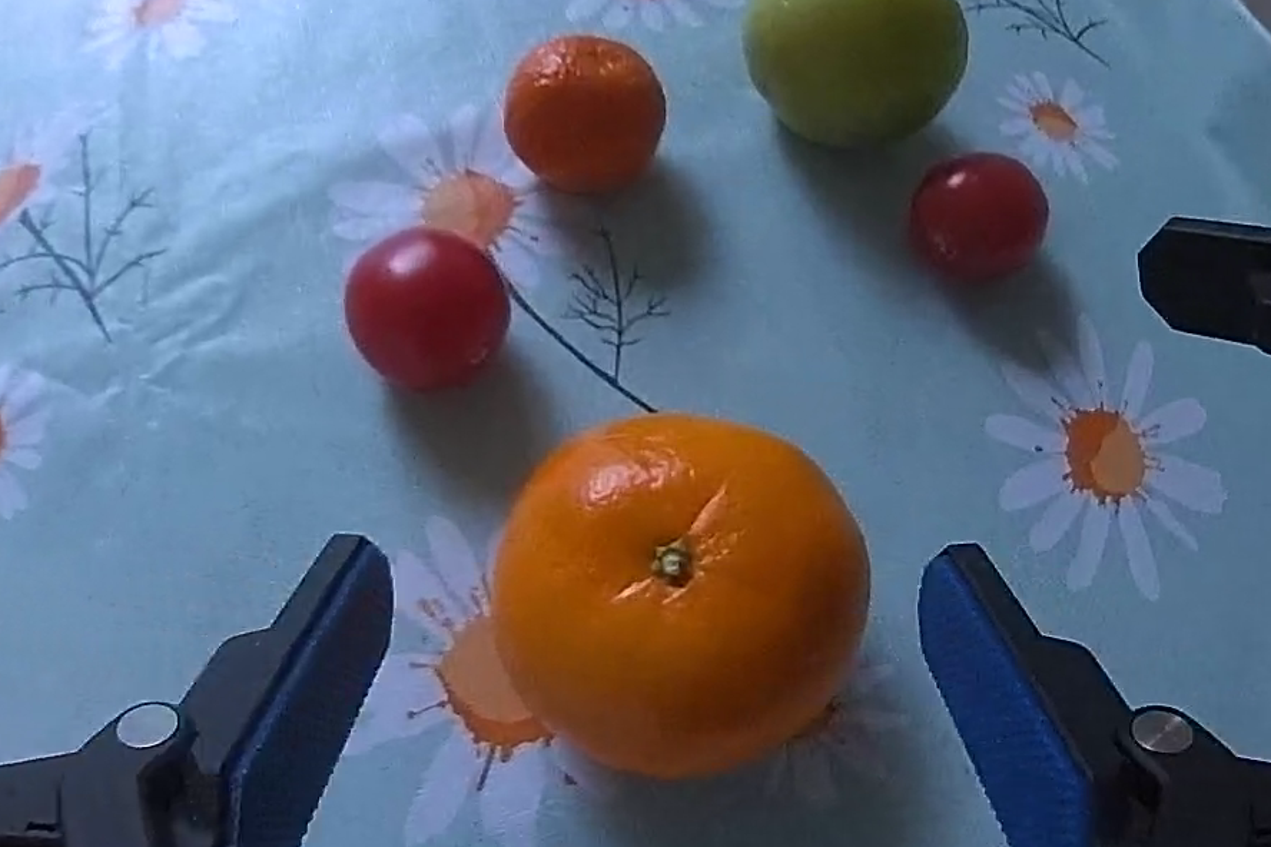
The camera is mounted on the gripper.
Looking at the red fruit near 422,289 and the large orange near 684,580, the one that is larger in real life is the large orange.
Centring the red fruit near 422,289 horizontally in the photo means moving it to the right.
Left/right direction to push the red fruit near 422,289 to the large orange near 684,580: right.
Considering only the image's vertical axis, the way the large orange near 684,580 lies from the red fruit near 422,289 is down.
